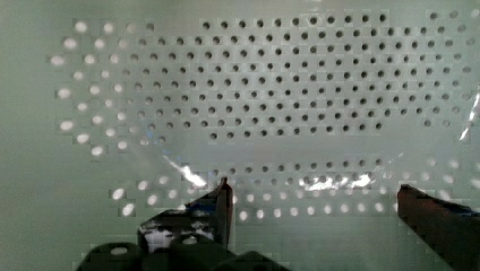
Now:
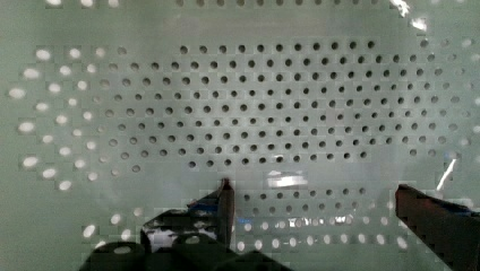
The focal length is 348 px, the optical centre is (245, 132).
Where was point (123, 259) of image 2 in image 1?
on the gripper
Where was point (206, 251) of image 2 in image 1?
on the gripper
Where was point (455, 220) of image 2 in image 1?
on the gripper
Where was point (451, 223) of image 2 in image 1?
on the gripper
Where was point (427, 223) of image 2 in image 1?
on the gripper
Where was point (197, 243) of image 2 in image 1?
on the gripper
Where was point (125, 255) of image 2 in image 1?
on the gripper
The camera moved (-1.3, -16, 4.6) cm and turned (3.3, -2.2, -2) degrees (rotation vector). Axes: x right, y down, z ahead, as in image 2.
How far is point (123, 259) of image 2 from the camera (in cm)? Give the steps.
Same point in image 1: it moves with the camera, so can't triangulate
Depth ≈ 9.3 cm
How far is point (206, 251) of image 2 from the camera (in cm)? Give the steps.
Same point in image 1: it moves with the camera, so can't triangulate
Depth ≈ 9.8 cm
